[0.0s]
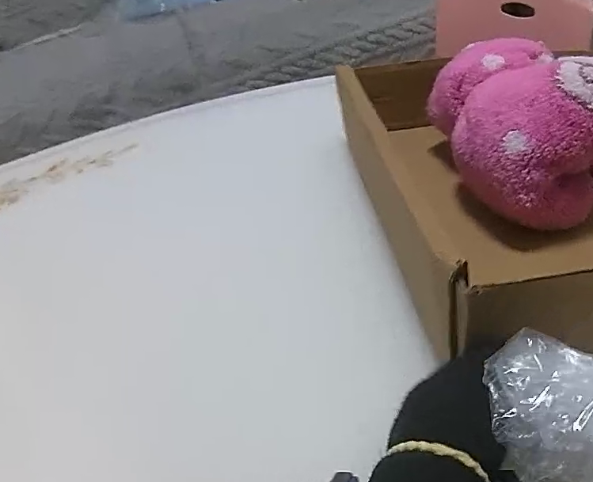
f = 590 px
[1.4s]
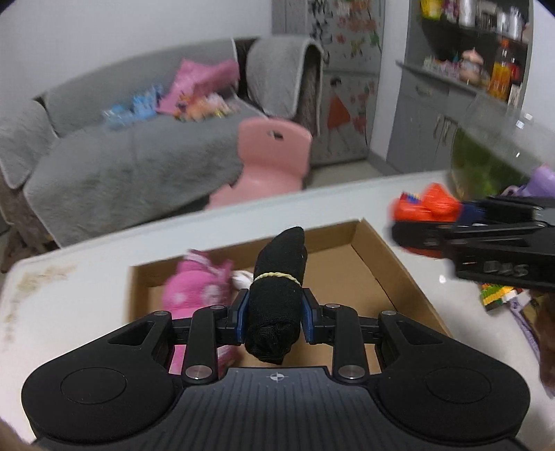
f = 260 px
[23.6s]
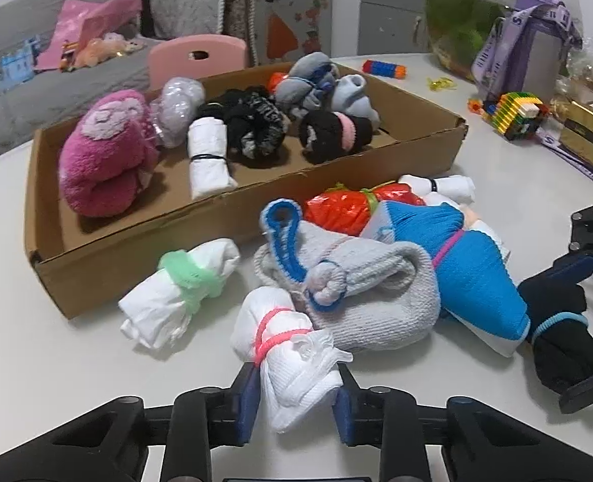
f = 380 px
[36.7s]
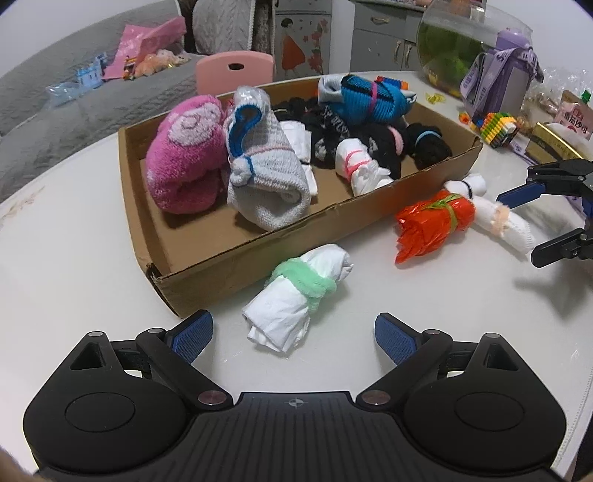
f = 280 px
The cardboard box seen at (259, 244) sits 14.1 centimeters from the camera.
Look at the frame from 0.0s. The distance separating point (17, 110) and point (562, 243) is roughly 106.3 centimeters.
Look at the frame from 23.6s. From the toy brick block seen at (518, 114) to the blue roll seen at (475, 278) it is 30.7 centimeters.
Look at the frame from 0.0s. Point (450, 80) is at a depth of 28.3 centimeters.
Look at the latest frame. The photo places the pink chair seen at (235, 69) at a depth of 72.6 centimeters.
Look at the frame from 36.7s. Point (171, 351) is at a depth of 8.4 centimeters.
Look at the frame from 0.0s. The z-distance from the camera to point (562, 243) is 24.2 centimeters.
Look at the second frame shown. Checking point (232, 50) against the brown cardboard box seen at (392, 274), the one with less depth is the brown cardboard box seen at (392, 274).
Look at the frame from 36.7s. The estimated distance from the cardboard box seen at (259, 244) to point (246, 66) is 81.6 centimeters.
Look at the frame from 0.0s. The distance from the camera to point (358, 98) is 28.7 centimeters.
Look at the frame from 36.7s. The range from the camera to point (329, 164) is 24.7 centimeters.
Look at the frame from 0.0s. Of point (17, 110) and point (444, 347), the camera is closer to point (444, 347).
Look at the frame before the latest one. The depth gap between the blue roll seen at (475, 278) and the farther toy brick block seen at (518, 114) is 19.7 centimeters.
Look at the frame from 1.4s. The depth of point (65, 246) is 93.5 centimeters.
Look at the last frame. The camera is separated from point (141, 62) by 81.2 centimeters.
